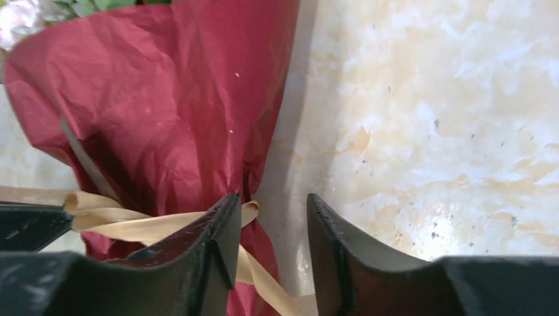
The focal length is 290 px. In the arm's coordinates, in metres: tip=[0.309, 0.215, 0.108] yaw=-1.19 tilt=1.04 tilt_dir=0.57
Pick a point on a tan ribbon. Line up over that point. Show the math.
Tan ribbon: at (101, 217)
Spot straight below the gripper: (307, 199)
Gap right in the picture ≈ -0.144 m
Gap up in the picture ≈ -0.015 m
Picture right, in the arm's axes = (cos(yaw), sin(yaw)) = (cos(-1.19), sin(-1.19)) = (0.372, -0.928)
Picture up, in the arm's axes = (-sin(yaw), cos(yaw)) = (0.928, 0.372)
Move = gap right * picture right + gap up * picture up = -0.144 * (0.372, -0.928) + (-0.015) * (0.928, 0.372) = (-0.067, 0.128) m
New position = tip + move = (0.309, 0.215) + (-0.067, 0.128) = (0.242, 0.343) m
Distance to move = sqrt((-0.067)^2 + 0.128^2) = 0.144 m
Already lined up (within 0.02 m)? 0.144 >= 0.02, so no
